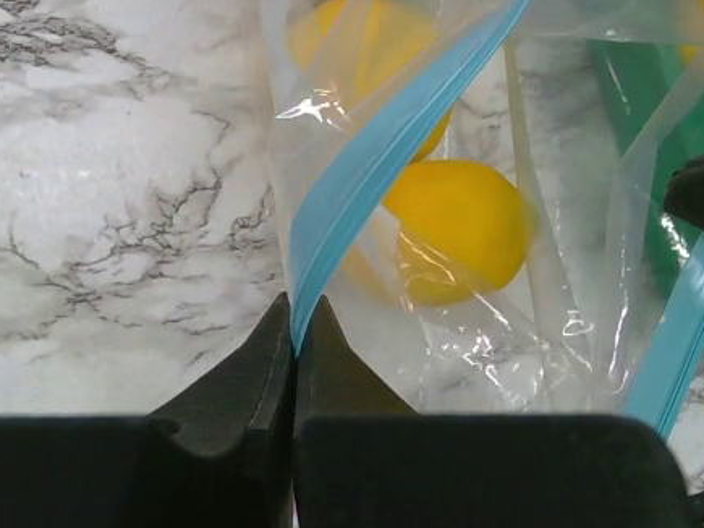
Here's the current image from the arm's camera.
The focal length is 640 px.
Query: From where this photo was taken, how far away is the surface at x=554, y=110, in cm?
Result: About 34.0 cm from the camera.
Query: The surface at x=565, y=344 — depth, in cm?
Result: The surface at x=565, y=344 sits about 32.8 cm away.
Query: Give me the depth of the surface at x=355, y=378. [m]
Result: Close to 0.094 m.
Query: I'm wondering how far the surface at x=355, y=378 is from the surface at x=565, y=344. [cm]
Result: Best guess: 25.9 cm.
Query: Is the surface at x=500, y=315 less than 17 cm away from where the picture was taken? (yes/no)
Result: No
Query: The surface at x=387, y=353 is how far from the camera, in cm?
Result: 30.9 cm from the camera.
